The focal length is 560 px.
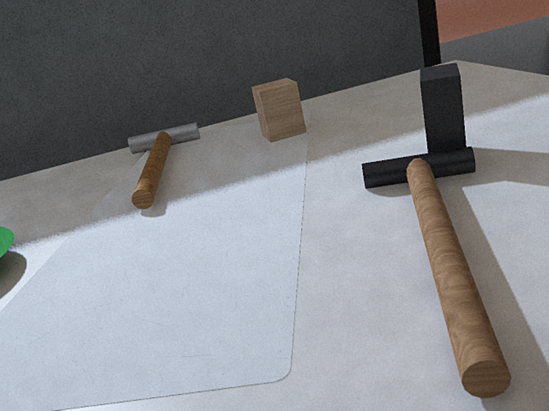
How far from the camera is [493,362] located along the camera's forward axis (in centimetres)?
27.8

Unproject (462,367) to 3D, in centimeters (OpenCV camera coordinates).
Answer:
(9.7, 8.4, 28.6)

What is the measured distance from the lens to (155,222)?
61.9 cm

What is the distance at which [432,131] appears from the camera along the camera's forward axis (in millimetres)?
568

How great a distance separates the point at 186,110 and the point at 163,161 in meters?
0.364

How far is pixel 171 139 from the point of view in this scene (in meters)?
0.900

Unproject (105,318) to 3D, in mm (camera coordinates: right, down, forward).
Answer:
(-133, 90, 450)

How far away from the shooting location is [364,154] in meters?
0.678

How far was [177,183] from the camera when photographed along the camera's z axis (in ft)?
2.381

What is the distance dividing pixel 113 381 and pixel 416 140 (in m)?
0.461

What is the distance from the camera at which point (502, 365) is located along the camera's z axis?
27.8cm

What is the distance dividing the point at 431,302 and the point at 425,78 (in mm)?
269

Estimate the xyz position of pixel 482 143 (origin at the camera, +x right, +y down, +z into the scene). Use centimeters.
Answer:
(23.6, -7.1, 62.8)

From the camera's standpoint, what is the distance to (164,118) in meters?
1.116

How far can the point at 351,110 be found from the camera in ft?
2.898

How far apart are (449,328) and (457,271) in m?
0.051
